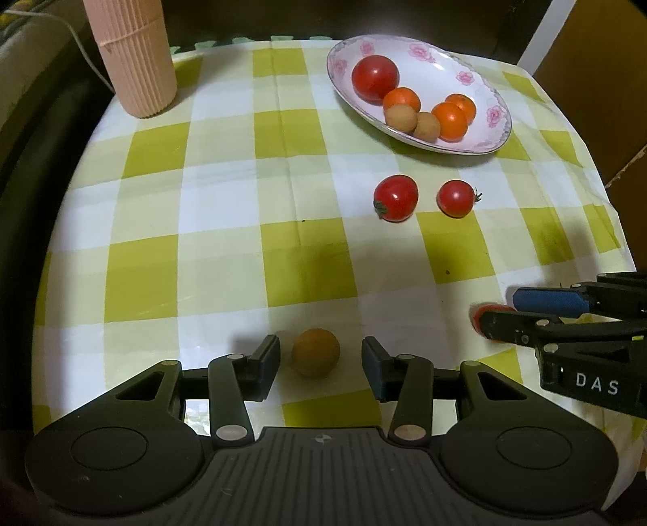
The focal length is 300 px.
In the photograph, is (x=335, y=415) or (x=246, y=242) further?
(x=246, y=242)

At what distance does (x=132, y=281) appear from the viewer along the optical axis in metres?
0.169

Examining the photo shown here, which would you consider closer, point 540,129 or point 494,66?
point 540,129

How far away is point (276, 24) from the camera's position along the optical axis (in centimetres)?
26.2

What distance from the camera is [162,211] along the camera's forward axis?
189 mm

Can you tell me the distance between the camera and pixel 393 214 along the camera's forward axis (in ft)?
0.639

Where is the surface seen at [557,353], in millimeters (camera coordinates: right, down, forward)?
(102, 34, 99)

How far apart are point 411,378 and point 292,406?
0.095 m

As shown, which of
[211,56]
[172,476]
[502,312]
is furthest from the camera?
[211,56]

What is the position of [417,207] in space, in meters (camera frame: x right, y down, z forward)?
(0.071, -0.050, 0.216)

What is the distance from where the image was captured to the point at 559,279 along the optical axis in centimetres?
21.0

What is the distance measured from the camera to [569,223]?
0.231 meters

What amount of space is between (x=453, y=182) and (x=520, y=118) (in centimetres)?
19.9

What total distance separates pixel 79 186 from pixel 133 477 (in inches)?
9.81

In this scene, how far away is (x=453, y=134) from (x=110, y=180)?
28.6cm

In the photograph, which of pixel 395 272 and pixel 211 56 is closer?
pixel 395 272

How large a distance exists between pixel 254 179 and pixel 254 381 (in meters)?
0.152

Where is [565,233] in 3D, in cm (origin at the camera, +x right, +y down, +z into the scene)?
(24.1, -4.0, 22.6)

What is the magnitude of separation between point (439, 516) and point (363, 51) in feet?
1.133

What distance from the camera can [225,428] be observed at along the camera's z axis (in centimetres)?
6.2

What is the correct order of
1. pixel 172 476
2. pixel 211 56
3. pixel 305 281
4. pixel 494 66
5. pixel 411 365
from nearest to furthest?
pixel 172 476 → pixel 411 365 → pixel 305 281 → pixel 211 56 → pixel 494 66

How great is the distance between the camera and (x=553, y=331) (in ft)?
0.375

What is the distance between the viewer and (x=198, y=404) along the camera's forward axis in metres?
0.150
